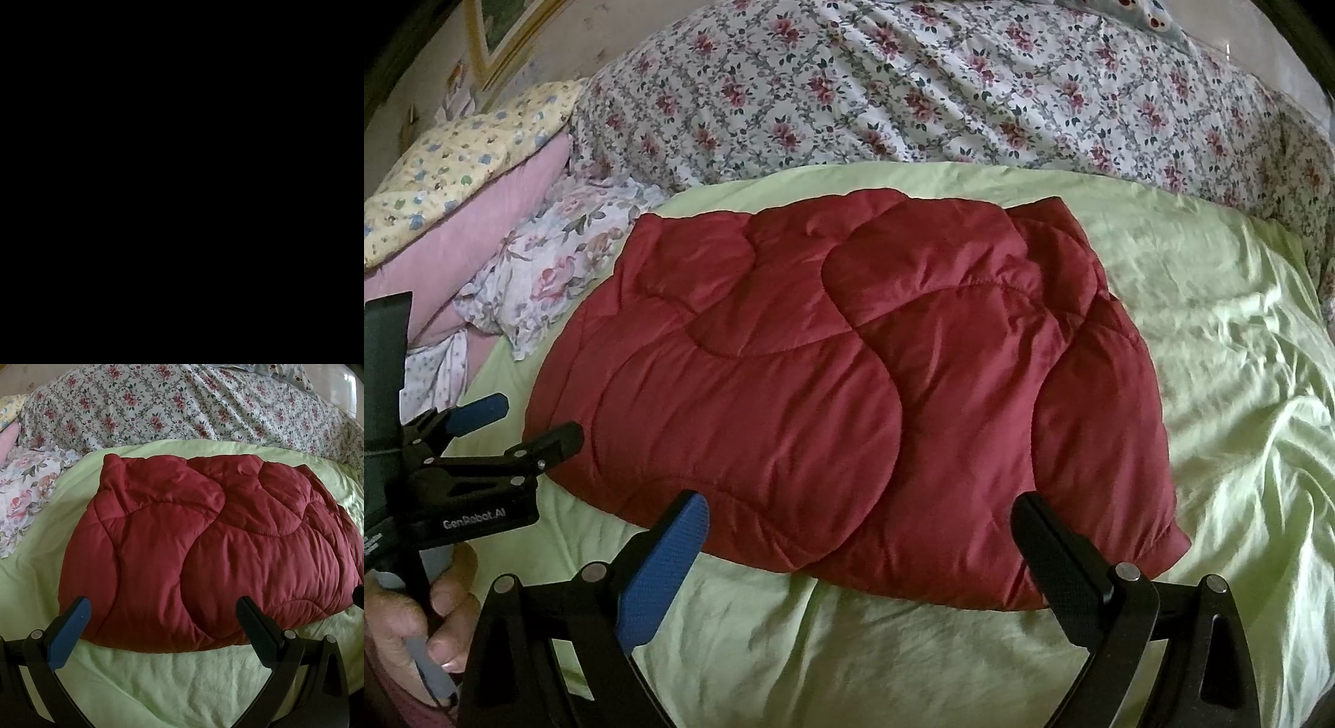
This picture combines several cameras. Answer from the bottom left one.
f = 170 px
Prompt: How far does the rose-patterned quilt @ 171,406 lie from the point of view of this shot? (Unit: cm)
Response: 39.6cm

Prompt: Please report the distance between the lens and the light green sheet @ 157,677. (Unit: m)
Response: 0.170m

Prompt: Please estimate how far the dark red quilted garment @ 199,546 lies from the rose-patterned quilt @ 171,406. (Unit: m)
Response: 0.480m

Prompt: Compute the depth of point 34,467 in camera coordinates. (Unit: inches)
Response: 13.5in

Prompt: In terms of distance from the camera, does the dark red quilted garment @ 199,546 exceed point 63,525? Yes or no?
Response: no

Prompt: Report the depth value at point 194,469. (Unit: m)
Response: 0.274m

